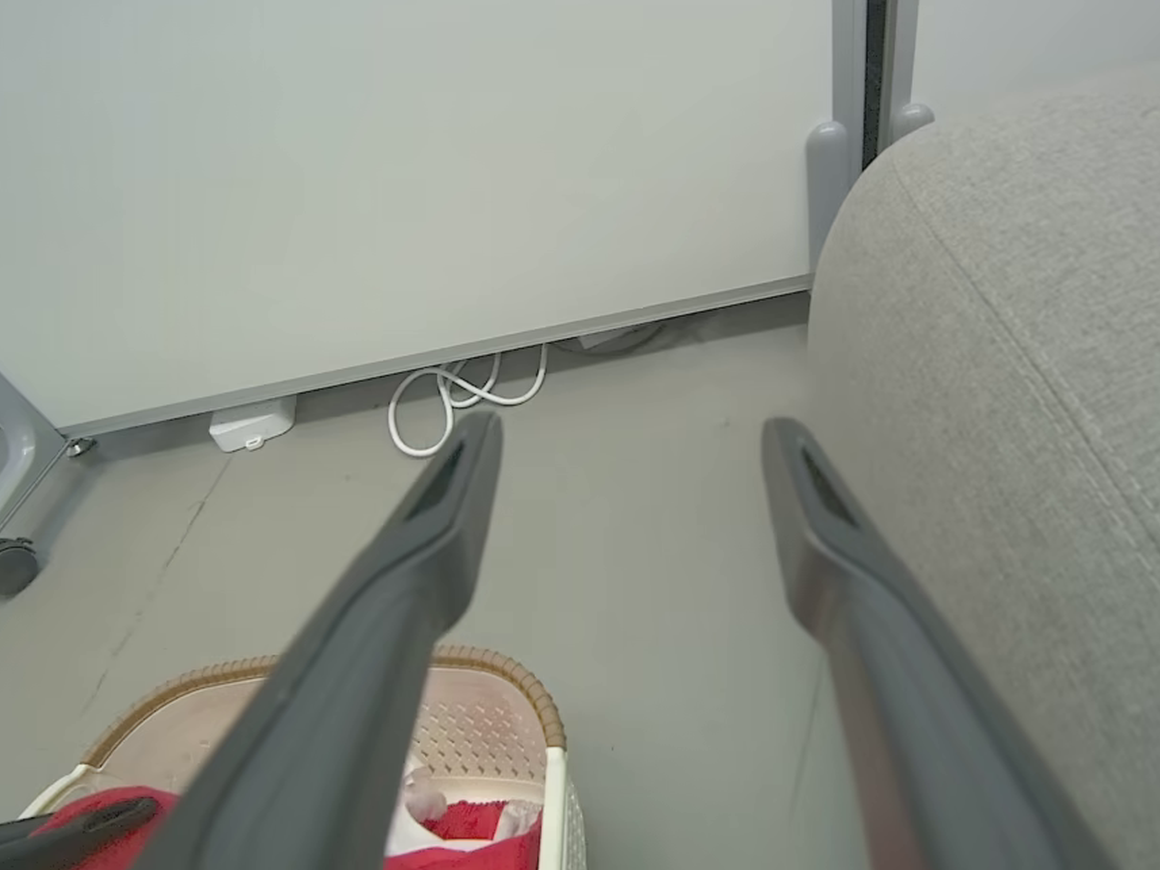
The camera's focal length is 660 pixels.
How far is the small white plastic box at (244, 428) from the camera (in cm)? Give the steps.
Real size: about 9.9 cm
Endpoints: (210, 435), (294, 418)
Size in pixels = sqrt((294 - 210)^2 + (435 - 418)^2) = 86 px
Depth = focal length * real size / size in pixels = 660 * 9.9 / 86 = 76.0 cm
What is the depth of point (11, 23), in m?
0.506
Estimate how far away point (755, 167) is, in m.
0.644
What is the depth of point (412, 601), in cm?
7.4
